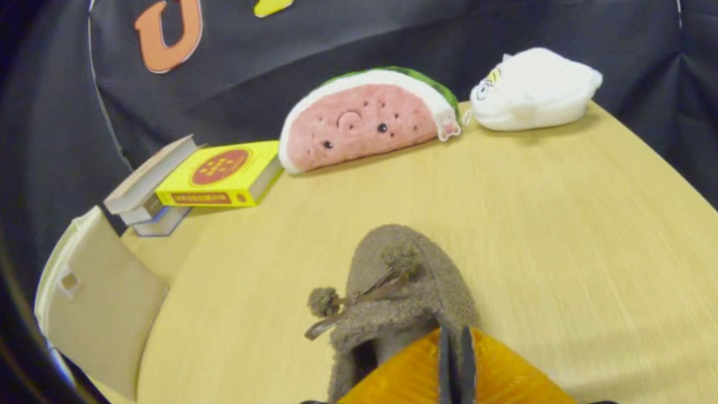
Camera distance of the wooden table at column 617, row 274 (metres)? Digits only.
0.177
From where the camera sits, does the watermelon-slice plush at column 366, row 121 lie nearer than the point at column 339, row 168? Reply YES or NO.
YES.
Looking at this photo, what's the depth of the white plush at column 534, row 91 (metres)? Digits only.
0.355
